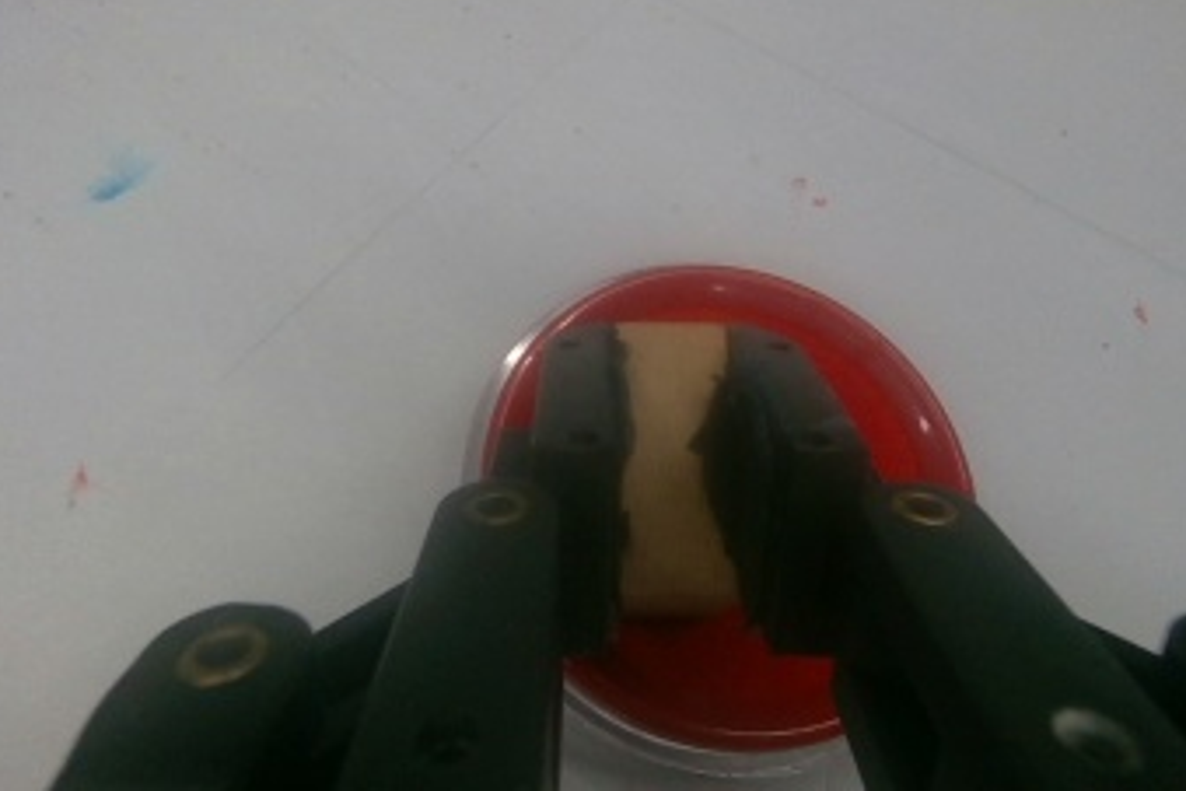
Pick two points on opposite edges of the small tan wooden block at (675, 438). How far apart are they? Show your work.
Actual span ≈ 3.5 cm
Opposite edges: (673, 322), (680, 613)
Span in the image = √((680 − 673)² + (613 − 322)²) = 291 px
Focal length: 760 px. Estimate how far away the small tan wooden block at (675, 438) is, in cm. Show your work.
Depth = focal length × actual span / span in the image = 760 × 3.5 / 291 = 9.1 cm
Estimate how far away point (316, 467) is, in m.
0.12
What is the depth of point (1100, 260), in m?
0.16
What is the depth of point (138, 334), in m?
0.13
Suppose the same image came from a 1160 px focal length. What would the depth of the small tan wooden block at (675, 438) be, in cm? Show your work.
Depth = focal length × actual span / span in the image = 1160 × 3.5 / 291 = 14.0 cm
